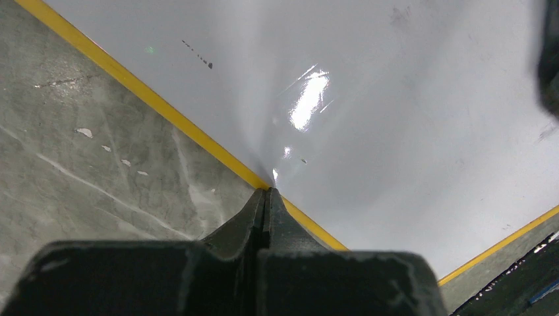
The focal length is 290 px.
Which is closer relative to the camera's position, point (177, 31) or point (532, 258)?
point (177, 31)

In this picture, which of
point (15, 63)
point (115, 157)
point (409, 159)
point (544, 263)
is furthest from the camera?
point (544, 263)

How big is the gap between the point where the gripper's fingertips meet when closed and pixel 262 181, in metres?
0.007

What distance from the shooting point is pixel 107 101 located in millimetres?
120

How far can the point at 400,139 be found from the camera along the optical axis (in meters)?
0.152

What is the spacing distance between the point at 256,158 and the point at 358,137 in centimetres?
5.4

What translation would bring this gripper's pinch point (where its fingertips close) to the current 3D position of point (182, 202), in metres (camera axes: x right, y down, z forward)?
(-0.045, 0.005, 0.002)

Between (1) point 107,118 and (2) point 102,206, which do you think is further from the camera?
(2) point 102,206

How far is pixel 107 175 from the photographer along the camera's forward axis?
0.136 m

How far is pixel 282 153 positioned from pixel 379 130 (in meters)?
0.052

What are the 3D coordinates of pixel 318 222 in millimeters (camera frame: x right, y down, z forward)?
(24, 38, 173)

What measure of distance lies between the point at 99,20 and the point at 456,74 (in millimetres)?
157

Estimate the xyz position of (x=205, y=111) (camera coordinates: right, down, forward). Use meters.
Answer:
(-0.033, -0.022, 0.127)

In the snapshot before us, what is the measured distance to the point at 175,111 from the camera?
0.125 m

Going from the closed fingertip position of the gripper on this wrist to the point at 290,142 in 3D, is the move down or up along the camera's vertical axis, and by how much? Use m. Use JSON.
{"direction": "up", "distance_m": 0.026}

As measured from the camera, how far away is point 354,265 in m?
0.032

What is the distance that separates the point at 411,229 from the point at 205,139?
14.6 centimetres

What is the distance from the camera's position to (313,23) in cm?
11.6

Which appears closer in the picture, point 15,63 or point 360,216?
point 15,63

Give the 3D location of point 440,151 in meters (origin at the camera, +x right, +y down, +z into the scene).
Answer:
(0.091, -0.005, 0.160)

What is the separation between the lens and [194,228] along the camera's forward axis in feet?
0.531

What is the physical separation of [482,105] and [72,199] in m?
0.216

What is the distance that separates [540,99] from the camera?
0.504 ft

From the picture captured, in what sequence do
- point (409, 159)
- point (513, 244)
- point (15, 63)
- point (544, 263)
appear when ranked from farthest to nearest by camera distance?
point (544, 263), point (513, 244), point (409, 159), point (15, 63)

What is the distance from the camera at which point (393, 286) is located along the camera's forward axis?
0.031 metres

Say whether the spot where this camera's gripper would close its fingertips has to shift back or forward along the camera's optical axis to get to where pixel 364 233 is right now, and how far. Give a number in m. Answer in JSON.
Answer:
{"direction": "forward", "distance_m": 0.035}
